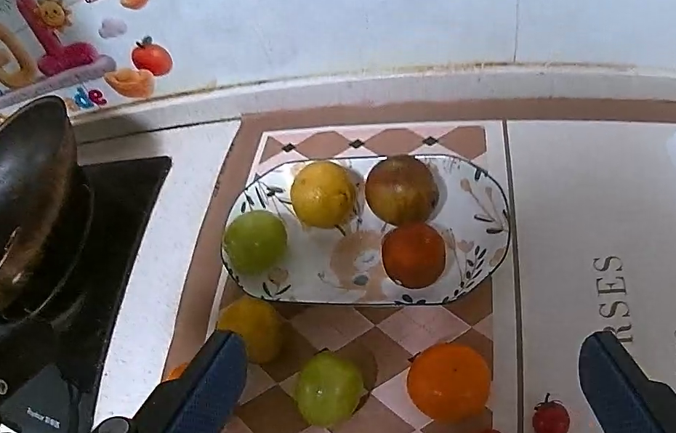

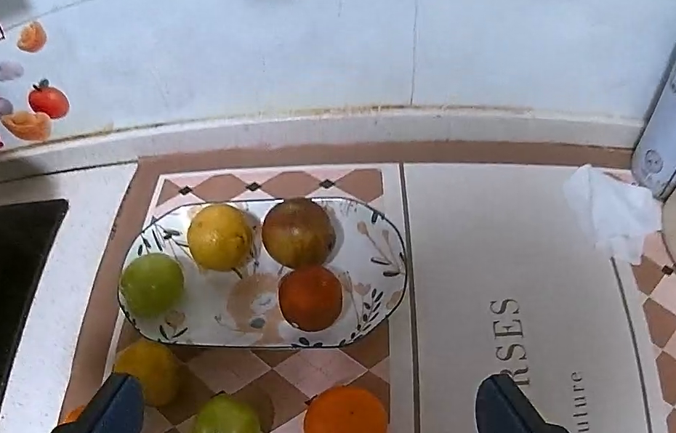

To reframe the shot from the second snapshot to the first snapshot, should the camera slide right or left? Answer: left
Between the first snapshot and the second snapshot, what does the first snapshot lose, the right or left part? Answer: right
